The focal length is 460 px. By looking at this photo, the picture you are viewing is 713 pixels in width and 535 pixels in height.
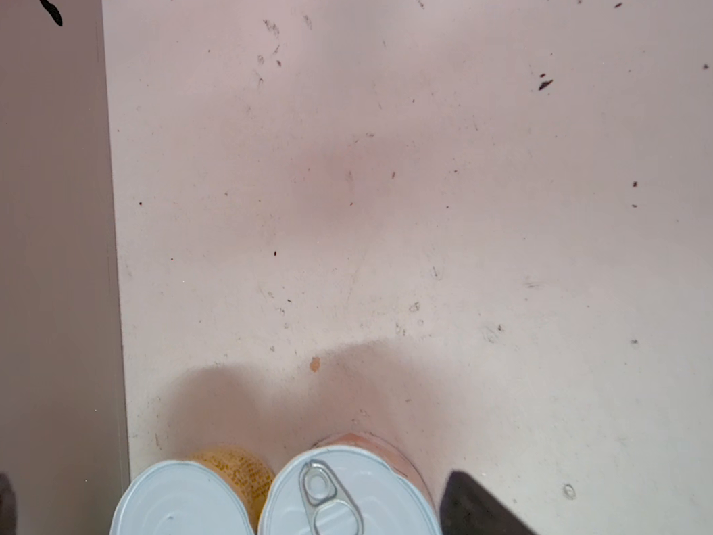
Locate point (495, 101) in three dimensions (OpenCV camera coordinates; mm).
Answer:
(76, -92, 297)

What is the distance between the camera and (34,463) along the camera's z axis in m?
0.189

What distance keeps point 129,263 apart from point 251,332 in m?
0.104

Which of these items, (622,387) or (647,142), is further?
(647,142)

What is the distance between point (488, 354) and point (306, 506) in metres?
0.122

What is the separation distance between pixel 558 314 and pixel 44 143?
0.300 metres

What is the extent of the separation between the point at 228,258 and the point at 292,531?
153 mm

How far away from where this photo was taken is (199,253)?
0.959ft

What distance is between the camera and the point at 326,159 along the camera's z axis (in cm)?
29.8

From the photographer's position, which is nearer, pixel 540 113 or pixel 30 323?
pixel 30 323

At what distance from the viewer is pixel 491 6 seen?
1.016 feet

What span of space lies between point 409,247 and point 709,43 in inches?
6.96

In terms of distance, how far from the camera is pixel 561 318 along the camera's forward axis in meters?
0.271

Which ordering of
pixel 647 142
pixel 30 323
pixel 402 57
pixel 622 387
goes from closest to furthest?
pixel 30 323 < pixel 622 387 < pixel 647 142 < pixel 402 57

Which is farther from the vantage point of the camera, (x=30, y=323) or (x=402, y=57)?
(x=402, y=57)

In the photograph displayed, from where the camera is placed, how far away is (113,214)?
0.982 feet

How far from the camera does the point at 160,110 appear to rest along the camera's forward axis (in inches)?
12.48

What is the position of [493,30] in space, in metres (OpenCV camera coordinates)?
(0.078, -0.136, 0.306)

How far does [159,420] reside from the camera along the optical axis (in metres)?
0.272

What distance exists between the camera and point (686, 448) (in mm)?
257

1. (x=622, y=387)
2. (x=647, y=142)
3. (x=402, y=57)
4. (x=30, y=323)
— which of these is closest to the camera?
(x=30, y=323)

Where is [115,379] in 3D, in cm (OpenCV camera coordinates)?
(-15.5, 7.0, 26.9)

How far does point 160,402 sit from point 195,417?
2.6 cm
